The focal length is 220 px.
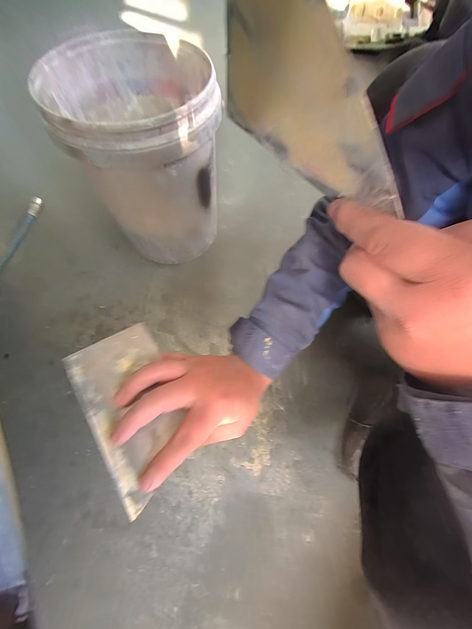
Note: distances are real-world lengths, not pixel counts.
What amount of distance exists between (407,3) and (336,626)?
2.407 metres

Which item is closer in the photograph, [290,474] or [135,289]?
[290,474]

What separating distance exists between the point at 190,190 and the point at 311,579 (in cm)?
77.6

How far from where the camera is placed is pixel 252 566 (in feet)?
1.344

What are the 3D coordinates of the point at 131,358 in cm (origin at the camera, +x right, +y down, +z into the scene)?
(-10.3, 4.4, 22.0)

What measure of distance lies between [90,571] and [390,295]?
646mm

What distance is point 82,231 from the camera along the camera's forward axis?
658mm

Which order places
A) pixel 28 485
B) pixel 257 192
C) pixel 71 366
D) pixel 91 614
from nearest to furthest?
pixel 71 366
pixel 91 614
pixel 28 485
pixel 257 192

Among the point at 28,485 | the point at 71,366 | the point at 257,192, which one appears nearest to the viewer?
the point at 71,366

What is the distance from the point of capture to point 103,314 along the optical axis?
589 mm

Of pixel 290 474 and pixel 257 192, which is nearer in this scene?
pixel 290 474

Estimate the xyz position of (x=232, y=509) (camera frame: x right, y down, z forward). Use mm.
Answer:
(-7, 383, 438)

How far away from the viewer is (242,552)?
16.38 inches

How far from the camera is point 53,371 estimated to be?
533 mm

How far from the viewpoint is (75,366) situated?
0.209m

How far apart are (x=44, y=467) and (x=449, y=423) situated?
660 millimetres

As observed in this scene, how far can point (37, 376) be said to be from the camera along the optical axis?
0.528 metres

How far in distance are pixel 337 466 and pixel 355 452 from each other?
0.176 ft

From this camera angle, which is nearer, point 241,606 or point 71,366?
point 71,366

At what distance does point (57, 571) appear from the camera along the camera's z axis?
0.398 metres

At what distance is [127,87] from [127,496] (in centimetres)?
76.3

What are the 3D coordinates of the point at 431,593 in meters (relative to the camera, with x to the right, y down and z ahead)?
(0.122, 0.173, 0.139)

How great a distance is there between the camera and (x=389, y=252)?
0.110m
